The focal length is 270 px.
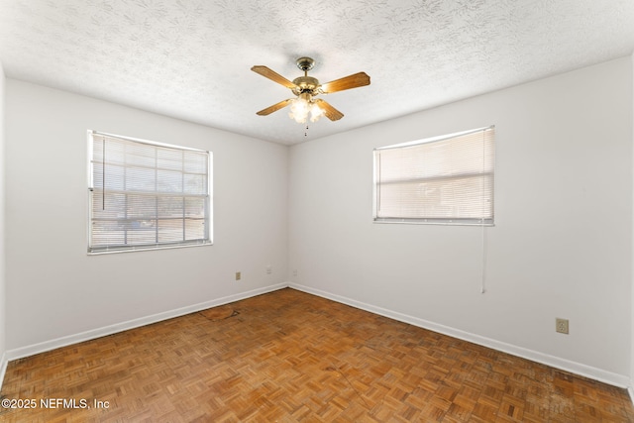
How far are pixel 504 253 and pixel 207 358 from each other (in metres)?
2.91

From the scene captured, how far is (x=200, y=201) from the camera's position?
3684 mm

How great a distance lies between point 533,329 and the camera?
2383 millimetres

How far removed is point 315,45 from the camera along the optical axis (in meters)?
1.88

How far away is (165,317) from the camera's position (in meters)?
3.27

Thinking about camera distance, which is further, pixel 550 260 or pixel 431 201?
pixel 431 201

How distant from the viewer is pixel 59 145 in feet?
8.46

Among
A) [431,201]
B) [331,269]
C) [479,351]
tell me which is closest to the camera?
[479,351]

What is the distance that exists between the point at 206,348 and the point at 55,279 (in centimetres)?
156

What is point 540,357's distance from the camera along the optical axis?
2338mm

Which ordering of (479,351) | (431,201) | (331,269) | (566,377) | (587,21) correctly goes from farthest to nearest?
(331,269) > (431,201) > (479,351) > (566,377) > (587,21)

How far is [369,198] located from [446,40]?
80.0 inches

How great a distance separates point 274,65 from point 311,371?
8.18 ft

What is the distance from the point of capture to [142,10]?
156 cm

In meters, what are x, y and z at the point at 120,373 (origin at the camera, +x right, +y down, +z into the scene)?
(-1.58, 1.31, 2.17)

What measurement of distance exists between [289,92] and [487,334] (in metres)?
3.06

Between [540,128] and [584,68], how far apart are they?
19.7 inches

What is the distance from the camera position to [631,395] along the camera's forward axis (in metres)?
1.90

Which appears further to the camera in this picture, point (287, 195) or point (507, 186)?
point (287, 195)

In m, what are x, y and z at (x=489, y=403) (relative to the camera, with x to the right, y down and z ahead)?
(1.18, 1.31, 1.84)

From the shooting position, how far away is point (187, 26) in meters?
1.70

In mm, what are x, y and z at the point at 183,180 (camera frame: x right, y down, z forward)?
(-1730, -399, 3500)
